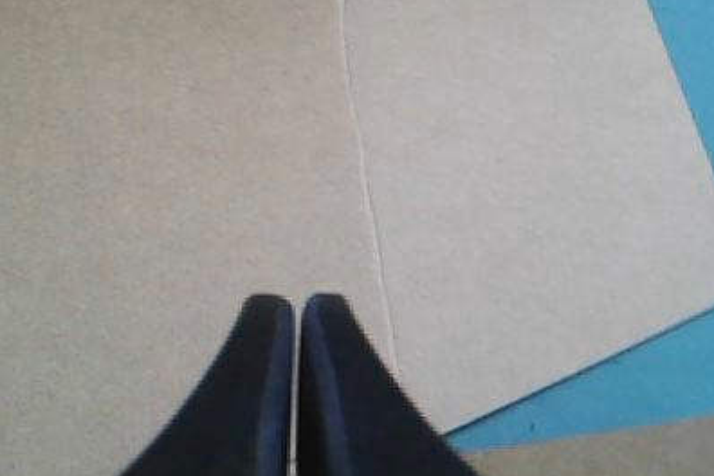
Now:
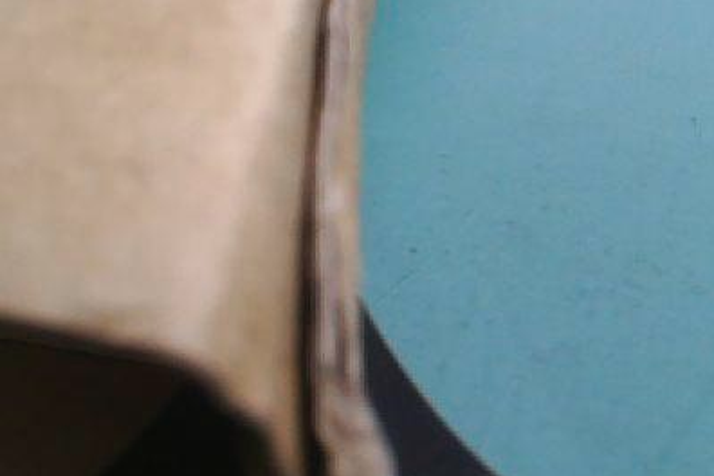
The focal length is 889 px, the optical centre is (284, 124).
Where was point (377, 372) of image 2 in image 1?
on the gripper
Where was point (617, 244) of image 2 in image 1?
out of view
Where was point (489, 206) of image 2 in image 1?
out of view
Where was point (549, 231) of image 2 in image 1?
out of view
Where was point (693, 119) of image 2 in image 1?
out of view
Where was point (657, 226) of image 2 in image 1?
out of view
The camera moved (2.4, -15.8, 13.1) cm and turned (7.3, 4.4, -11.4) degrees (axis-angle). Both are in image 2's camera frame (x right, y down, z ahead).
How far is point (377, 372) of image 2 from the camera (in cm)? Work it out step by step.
Match in image 1: it moves with the camera, so can't triangulate
Depth by eye ≈ 9.7 cm
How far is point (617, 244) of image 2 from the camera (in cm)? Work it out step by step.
Match in image 1: out of view, so can't triangulate
Depth by eye ≈ 28.2 cm
